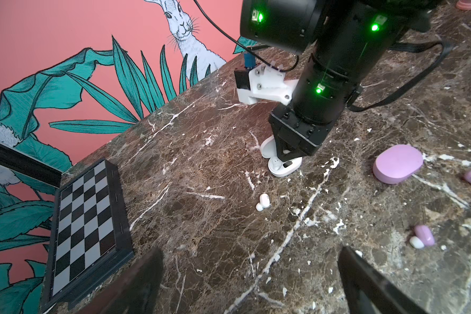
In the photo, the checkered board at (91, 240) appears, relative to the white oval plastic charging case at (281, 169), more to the left.
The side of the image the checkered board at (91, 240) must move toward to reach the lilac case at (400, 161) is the right.
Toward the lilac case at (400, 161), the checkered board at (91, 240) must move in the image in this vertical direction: up.
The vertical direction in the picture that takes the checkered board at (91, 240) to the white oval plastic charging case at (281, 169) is up.
